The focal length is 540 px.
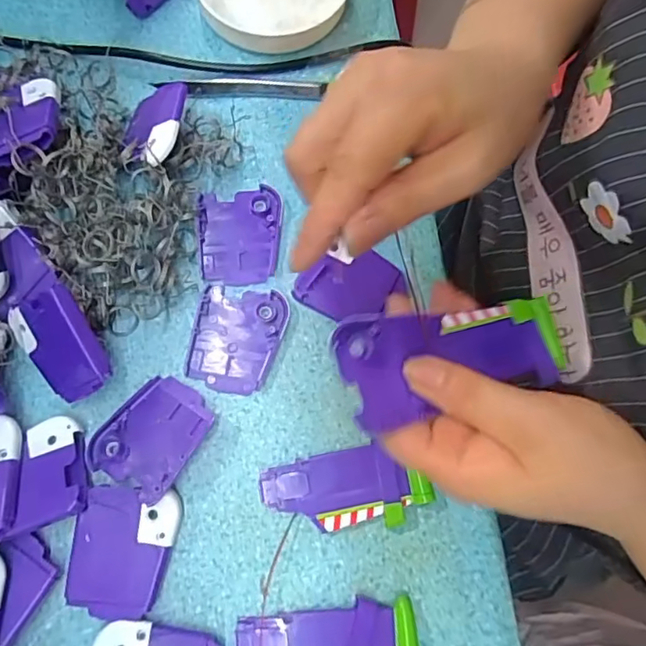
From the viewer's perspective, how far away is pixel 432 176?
0.206 metres

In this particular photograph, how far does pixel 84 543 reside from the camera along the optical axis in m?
0.285

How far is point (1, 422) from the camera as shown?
0.283 meters

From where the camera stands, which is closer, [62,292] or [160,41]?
[62,292]

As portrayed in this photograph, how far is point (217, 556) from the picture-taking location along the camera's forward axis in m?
0.302

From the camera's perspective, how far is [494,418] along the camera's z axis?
0.794 feet

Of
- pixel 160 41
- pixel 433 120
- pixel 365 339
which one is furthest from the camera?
pixel 160 41

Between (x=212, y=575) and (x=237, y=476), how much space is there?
0.051 m

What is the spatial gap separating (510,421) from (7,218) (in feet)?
0.911

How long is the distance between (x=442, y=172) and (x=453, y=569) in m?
0.214

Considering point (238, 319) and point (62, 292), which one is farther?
point (238, 319)

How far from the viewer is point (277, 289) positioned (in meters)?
0.330

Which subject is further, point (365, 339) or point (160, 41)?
point (160, 41)

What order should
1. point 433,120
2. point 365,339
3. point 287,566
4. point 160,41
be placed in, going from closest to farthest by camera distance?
point 433,120 < point 365,339 < point 287,566 < point 160,41

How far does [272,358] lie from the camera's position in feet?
1.058

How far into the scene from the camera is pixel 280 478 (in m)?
0.305

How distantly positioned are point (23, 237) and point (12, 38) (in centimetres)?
16.0

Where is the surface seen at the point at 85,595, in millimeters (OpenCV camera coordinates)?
(-121, 136, 283)

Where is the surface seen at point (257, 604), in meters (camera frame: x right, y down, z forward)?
(-0.035, 0.144, 0.298)

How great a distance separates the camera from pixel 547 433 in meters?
0.231

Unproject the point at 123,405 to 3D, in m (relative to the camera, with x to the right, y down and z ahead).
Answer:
(-0.114, 0.046, 0.307)

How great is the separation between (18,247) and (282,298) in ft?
0.511

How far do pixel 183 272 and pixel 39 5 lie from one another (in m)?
0.227
